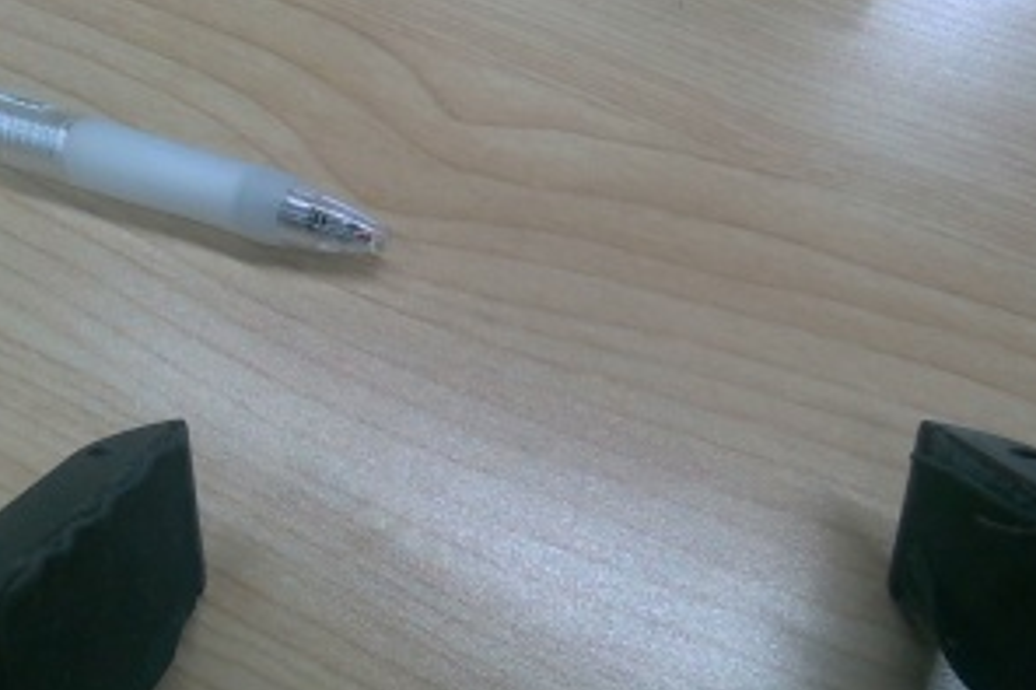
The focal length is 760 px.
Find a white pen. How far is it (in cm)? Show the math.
Location: (96, 155)
Endpoints: (49, 175), (66, 115)
Span in pixels = √((66 - 49)² + (175 - 115)²) = 62 px
True span ≈ 1.0 cm
Depth = focal length · true span / span in pixels = 760 · 1.0 / 62 = 12.3 cm
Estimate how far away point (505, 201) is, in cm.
12.9
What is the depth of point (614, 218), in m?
0.127
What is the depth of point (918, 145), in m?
0.134
